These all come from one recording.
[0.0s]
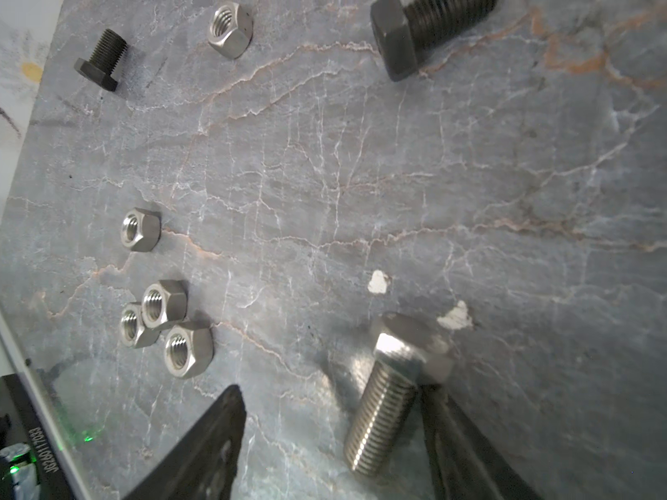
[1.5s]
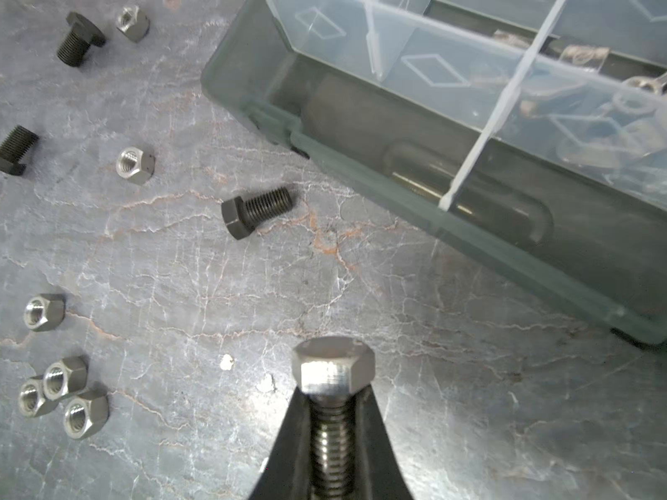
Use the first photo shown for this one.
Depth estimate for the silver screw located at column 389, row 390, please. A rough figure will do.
The camera is 9cm from the silver screw located at column 389, row 390.
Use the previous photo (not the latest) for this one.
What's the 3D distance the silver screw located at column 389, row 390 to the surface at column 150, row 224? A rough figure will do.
approx 17cm
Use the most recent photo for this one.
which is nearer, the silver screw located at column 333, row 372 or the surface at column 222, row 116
The silver screw located at column 333, row 372 is closer.
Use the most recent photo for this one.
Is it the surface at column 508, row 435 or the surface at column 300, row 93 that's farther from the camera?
The surface at column 300, row 93 is farther.
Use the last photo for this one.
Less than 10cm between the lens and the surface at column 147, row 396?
No
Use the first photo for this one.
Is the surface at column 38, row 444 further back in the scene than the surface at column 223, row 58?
Yes
